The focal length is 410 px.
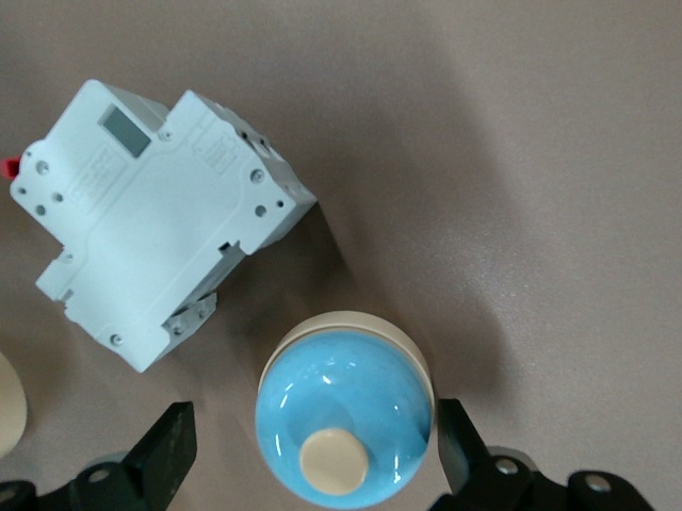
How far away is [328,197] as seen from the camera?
0.476 feet

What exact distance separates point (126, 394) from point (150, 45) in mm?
134

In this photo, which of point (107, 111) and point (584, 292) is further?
point (584, 292)

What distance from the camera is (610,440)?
0.488 ft

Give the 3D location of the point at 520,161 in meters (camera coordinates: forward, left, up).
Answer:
(0.136, -0.059, 0.032)

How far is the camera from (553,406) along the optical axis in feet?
0.489

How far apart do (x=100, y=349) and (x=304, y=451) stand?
0.101 metres

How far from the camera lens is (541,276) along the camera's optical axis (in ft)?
0.465

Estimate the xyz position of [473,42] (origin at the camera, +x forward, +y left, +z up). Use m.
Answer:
(0.132, -0.042, 0.069)

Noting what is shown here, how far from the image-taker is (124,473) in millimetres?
104

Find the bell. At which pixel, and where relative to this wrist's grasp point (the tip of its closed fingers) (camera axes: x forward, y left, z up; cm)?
(345,422), offset (-4.6, -1.1, 1.2)

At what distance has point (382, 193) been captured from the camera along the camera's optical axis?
0.143 m

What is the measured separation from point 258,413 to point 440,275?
76 millimetres

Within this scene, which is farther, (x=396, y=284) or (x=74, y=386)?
(x=74, y=386)

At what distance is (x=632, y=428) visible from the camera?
0.147 meters

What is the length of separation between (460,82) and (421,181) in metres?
0.034

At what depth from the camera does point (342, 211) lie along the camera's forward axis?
0.145 m

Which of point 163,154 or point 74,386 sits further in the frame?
point 74,386
